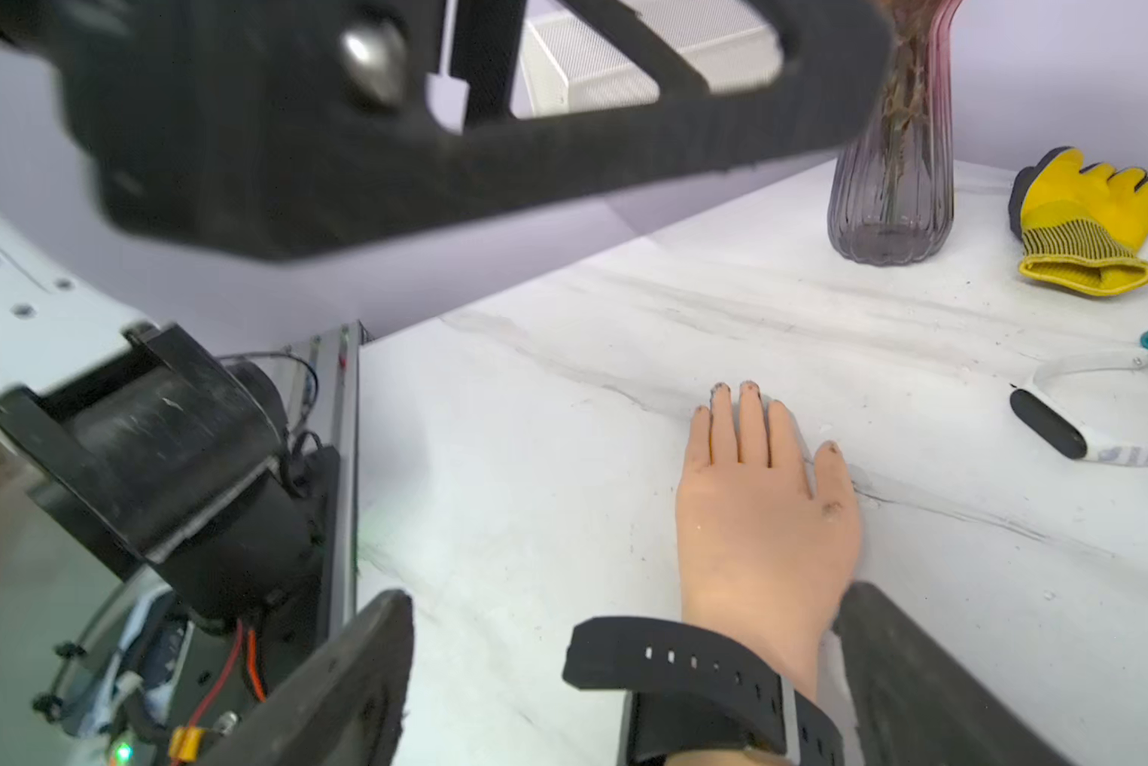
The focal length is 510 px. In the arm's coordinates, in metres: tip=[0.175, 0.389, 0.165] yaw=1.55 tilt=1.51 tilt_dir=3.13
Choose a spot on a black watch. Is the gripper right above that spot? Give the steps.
Black watch: at (706, 697)
Where the gripper would land: (623, 613)
Error right in the picture ~ 0.013 m
Error up in the picture ~ 0.016 m, after correcting for the viewing angle (in raw pixels, the point is below the landing spot)
Picture right, in the arm's axes = (cos(yaw), sin(yaw)) = (cos(1.55), sin(1.55)) = (0.021, 1.000)
Picture up, in the arm's axes = (-sin(yaw), cos(yaw)) = (-1.000, 0.021)
Move = error right * picture right + error up * picture up = 0.013 * (0.021, 1.000) + 0.016 * (-1.000, 0.021) = (-0.016, 0.013) m
Goal = tip + move = (0.175, 0.389) + (-0.016, 0.013) = (0.159, 0.402) m
Distance to move = sqrt((-0.016)**2 + 0.013**2) = 0.021 m
Lined up (within 0.02 m)? 0.021 >= 0.02, so no
